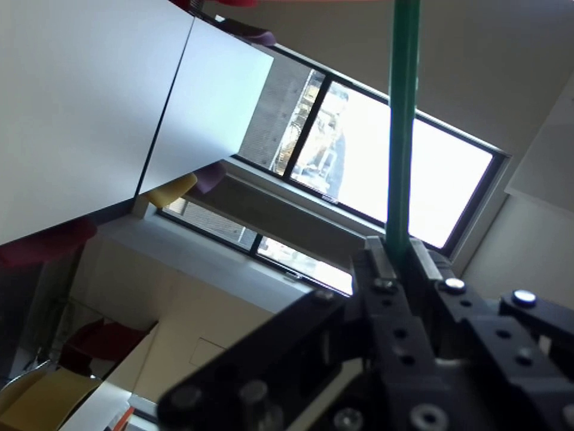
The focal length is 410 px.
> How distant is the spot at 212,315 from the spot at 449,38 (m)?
2.80 meters.
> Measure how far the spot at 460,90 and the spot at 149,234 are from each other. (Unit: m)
2.79 meters.
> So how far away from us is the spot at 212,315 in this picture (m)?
3.17 meters.
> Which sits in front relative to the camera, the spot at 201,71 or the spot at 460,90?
The spot at 201,71.
